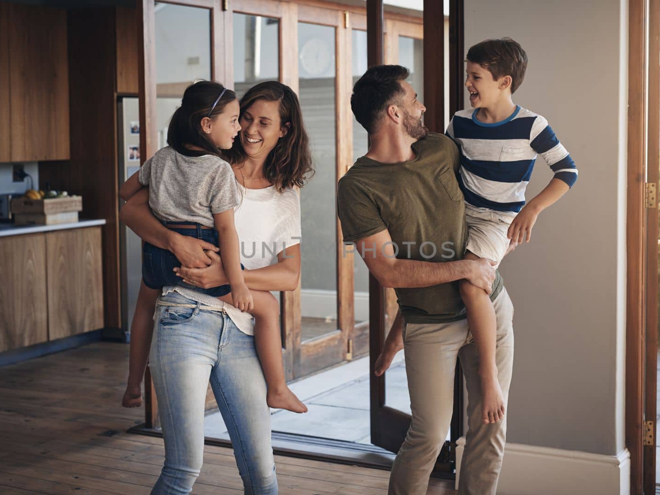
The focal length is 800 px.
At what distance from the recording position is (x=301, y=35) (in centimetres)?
489

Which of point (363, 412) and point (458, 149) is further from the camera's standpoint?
point (363, 412)

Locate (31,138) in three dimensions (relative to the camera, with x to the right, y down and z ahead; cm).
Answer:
(-222, -81, 595)

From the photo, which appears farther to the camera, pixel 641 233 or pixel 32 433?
pixel 32 433

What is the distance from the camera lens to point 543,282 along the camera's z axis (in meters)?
3.04

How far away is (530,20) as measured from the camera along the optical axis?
2.97m

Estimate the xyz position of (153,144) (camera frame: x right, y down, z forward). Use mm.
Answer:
(-853, -497, 3868)

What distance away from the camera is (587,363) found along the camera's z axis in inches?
118

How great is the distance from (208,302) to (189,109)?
517mm

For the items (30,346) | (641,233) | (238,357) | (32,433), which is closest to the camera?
(238,357)

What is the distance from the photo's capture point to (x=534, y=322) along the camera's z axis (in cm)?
307

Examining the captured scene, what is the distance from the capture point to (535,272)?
3.06 m

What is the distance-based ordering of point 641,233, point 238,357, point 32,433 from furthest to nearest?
point 32,433, point 641,233, point 238,357

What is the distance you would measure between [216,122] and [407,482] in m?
1.13

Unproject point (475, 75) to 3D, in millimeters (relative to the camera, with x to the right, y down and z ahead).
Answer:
(423, -498, 2300)

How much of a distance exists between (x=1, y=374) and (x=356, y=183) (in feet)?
13.0

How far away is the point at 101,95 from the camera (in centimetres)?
611

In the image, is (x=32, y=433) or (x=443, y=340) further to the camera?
(x=32, y=433)

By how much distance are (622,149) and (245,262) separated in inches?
60.2

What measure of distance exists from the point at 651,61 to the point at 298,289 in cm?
272

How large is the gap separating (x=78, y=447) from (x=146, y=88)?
1740 millimetres

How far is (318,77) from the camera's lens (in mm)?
5061

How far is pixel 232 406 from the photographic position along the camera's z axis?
2103mm
